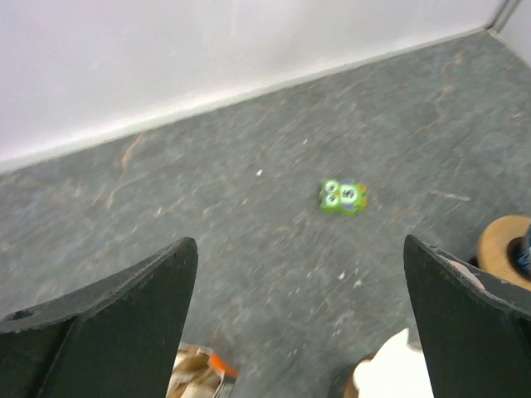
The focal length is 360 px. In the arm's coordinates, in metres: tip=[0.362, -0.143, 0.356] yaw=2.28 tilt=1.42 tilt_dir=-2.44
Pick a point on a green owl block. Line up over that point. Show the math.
Green owl block: pixel (343, 194)
Where the gripper would land: (279, 356)
Gap right in the image: about 0.088 m
Gap up in the image: about 0.224 m
Image right, in the arm's axes = (cos(yaw), sin(yaw)) = (cos(2.28), sin(2.28)) = (-0.651, 0.759)
Image up, in the arm's axes = (-sin(yaw), cos(yaw)) = (-0.759, -0.651)
Move = gap right * image right + gap up * image up = 0.088 * (-0.651, 0.759) + 0.224 * (-0.759, -0.651) = (-0.227, -0.079) m
Target = tip + move = (0.362, -0.143) + (-0.227, -0.079) = (0.135, -0.222) m
Length of the move = sqrt((-0.227)^2 + (-0.079)^2) = 0.240 m
Lined up to begin with (within 0.02 m)? 0.240 >= 0.02, so no
